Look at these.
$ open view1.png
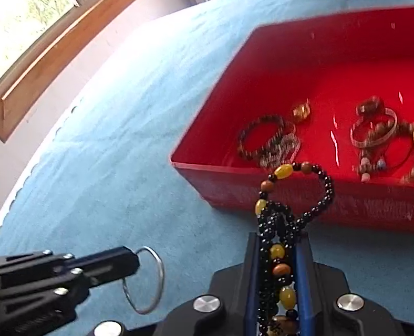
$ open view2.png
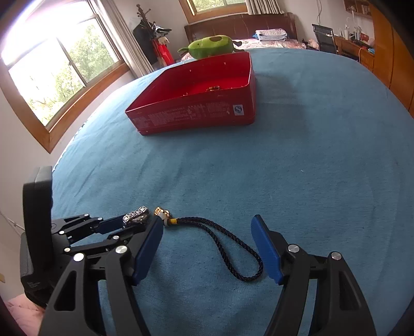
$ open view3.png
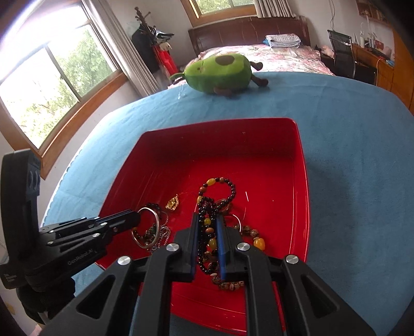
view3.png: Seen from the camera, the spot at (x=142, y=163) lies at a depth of 26.9cm.
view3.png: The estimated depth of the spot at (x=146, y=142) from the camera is 26.8cm.
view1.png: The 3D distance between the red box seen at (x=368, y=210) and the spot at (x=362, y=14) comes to 23.5cm.
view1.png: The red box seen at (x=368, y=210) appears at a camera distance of 20.5cm.
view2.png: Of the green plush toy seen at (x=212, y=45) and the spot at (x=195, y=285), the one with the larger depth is the green plush toy seen at (x=212, y=45).
